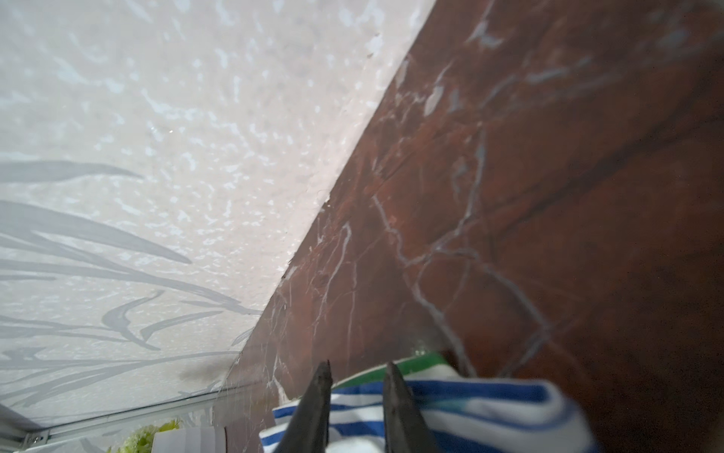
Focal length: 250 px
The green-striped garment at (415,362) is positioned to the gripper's right.
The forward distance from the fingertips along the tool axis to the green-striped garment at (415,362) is 0.6 centimeters.
